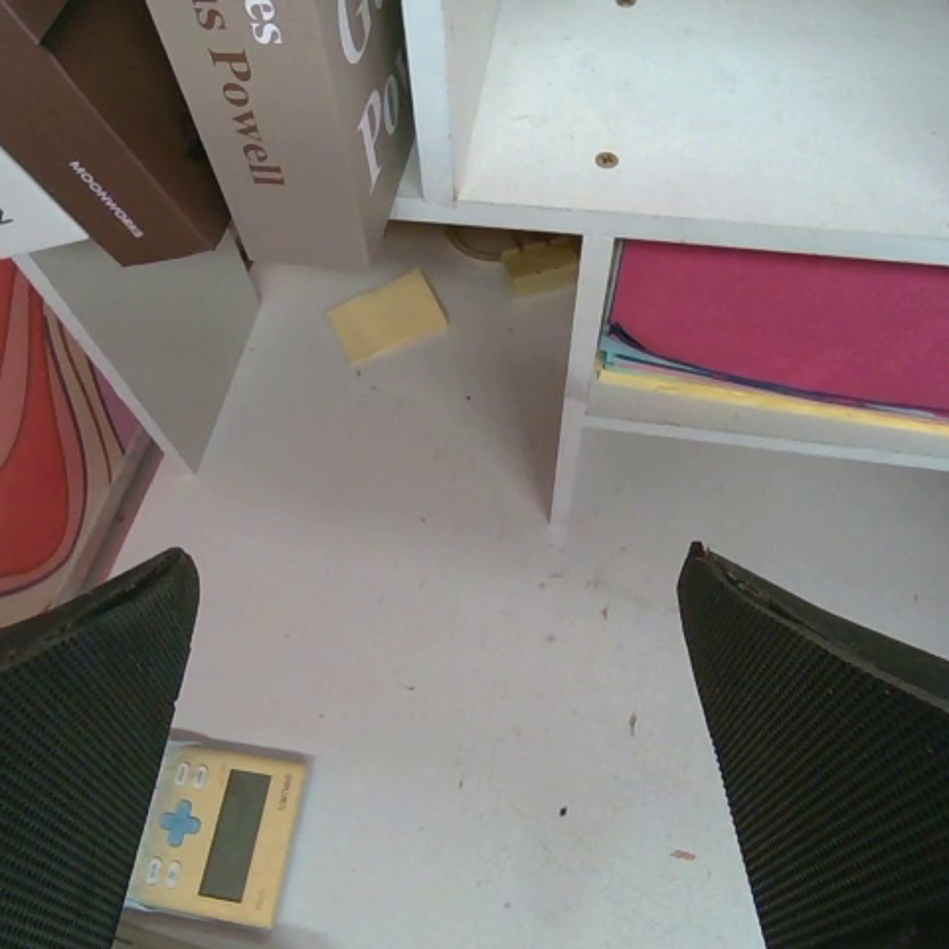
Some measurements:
### Someone wants to drag the yellow note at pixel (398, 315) to the small calculator. Do they drag it right or left in the picture?
A: right
B: left
B: left

### relative to the yellow note, is the small calculator down or up in the photo
A: down
B: up
A: down

